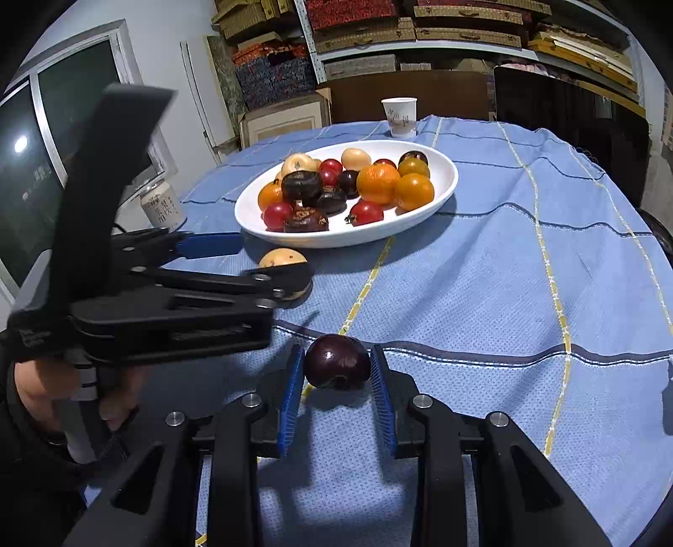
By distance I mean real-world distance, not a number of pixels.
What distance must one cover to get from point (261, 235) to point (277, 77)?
163.0 centimetres

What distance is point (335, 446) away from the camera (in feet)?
0.396

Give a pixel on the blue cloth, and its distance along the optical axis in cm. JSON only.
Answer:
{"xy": [483, 294], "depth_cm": 16.6}

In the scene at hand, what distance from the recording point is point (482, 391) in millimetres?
121

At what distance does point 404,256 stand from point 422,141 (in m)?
0.351

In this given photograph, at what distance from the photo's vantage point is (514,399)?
0.110m

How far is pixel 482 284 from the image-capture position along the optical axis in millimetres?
171

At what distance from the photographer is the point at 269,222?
25.0cm

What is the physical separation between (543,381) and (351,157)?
320 millimetres

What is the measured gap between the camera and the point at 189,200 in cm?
46.3

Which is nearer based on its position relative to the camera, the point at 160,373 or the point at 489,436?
the point at 489,436

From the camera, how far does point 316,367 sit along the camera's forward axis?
0.383 ft

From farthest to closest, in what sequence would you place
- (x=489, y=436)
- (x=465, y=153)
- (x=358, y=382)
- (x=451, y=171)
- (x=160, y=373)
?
(x=465, y=153), (x=451, y=171), (x=160, y=373), (x=358, y=382), (x=489, y=436)

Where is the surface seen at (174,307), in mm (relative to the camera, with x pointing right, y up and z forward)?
(-60, -8, 81)

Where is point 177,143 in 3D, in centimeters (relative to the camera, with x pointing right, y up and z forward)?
(-92.4, 82.6, 110.7)

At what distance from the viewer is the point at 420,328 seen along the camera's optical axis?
159 mm

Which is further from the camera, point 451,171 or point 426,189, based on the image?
point 451,171

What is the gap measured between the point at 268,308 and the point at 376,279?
0.119 metres
